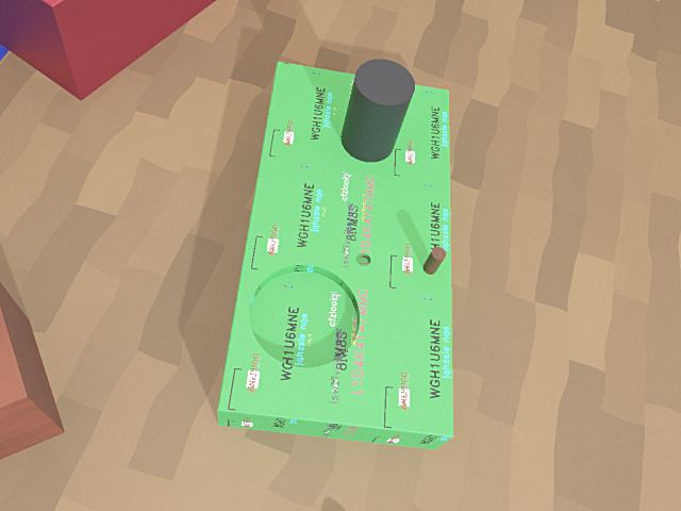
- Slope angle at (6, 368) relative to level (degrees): 0
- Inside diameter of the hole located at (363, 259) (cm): 0.7
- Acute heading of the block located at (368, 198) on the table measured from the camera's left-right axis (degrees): 86
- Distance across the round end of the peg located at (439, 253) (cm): 0.6
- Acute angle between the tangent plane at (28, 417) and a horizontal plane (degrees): 90
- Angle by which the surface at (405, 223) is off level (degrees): 0
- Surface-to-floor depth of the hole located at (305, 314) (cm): 0.6
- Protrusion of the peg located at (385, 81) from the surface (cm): 4.0
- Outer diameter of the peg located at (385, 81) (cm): 2.6
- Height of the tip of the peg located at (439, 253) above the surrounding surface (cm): 1.4
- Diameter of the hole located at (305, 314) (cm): 4.5
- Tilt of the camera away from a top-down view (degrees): 30
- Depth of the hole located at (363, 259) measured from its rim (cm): 0.4
